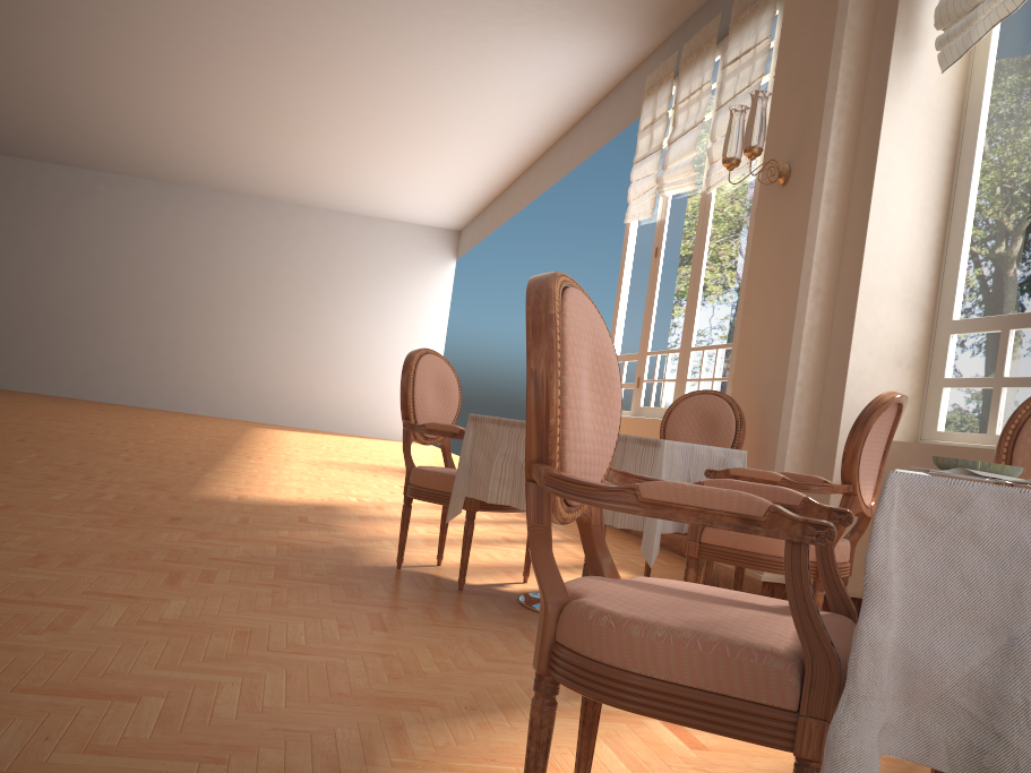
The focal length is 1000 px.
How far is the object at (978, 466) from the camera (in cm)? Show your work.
Opposite edges: (932, 461), (1022, 472)
Real span: about 12.9 cm
Span in pixels = sqrt((1022 - 932)^2 + (472 - 461)^2) = 91 px
Depth = focal length * real span / span in pixels = 1000 * 12.9 / 91 = 141.8 cm
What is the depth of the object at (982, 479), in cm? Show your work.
Opposite edges: (924, 470), (1030, 485)
Real span: about 14.1 cm
Span in pixels = sqrt((1030 - 924)^2 + (485 - 470)^2) = 107 px
Depth = focal length * real span / span in pixels = 1000 * 14.1 / 107 = 131.8 cm
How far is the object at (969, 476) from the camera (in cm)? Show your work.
Opposite edges: (924, 469), (1013, 480)
Real span: about 12.1 cm
Span in pixels = sqrt((1013 - 924)^2 + (480 - 469)^2) = 90 px
Depth = focal length * real span / span in pixels = 1000 * 12.1 / 90 = 134.4 cm
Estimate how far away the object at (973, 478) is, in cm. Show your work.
Opposite edges: (926, 469), (1023, 484)
Real span: about 13.1 cm
Span in pixels = sqrt((1023 - 926)^2 + (484 - 469)^2) = 98 px
Depth = focal length * real span / span in pixels = 1000 * 13.1 / 98 = 133.7 cm
